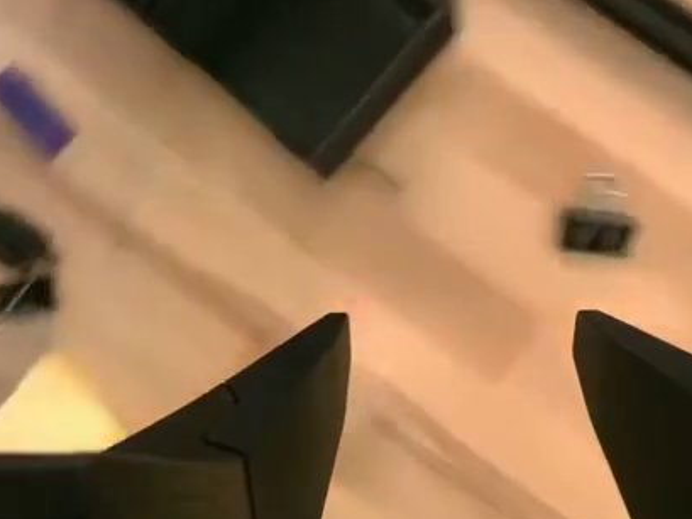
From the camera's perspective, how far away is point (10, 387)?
33.0 cm

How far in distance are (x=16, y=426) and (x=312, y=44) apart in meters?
0.260

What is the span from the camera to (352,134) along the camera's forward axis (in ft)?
0.884

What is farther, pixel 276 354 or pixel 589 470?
pixel 589 470

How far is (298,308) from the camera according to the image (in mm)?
291

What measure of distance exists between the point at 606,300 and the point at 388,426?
0.126 metres

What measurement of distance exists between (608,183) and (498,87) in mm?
72

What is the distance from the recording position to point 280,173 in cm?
29.2

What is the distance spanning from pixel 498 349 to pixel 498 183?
82 mm

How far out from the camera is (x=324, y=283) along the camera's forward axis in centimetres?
28.8

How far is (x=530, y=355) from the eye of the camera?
0.265m

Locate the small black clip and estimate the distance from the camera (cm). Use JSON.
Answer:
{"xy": [598, 229], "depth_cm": 25.4}

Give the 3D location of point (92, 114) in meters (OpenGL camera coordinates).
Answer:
(-0.134, 0.078, -0.315)

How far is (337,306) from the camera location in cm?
28.7

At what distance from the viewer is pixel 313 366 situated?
0.082 m

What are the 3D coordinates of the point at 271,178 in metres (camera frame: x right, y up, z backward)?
(-0.037, 0.042, -0.293)

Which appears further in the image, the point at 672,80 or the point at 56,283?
the point at 56,283

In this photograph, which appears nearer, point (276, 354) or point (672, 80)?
point (276, 354)
